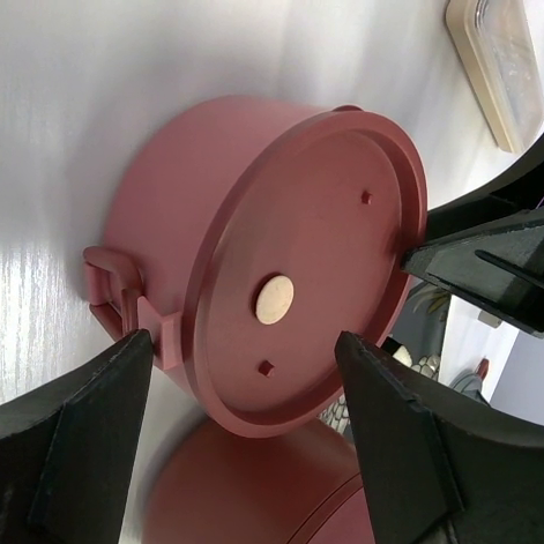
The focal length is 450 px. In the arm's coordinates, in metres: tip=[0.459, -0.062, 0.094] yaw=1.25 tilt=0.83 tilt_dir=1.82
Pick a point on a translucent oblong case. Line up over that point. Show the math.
Translucent oblong case: at (498, 58)
Going straight down, the gripper lands at: (213, 318)
Error right in the picture ≈ 0.293 m
Error up in the picture ≈ 0.088 m
Picture right, in the arm's axes = (cos(yaw), sin(yaw)) = (cos(1.25), sin(1.25)) = (0.315, 0.949)
Picture up, in the arm's axes = (-sin(yaw), cos(yaw)) = (-0.949, 0.315)
Move = error right × picture right + error up × picture up = 0.293 × (0.315, 0.949) + 0.088 × (-0.949, 0.315) = (0.009, 0.306) m
New position = tip + move = (0.459, -0.062) + (0.009, 0.306) = (0.468, 0.244) m
Distance to move = √(0.009² + 0.306²) = 0.306 m
Already lined up (within 0.02 m)? 0.306 ≥ 0.02, so no
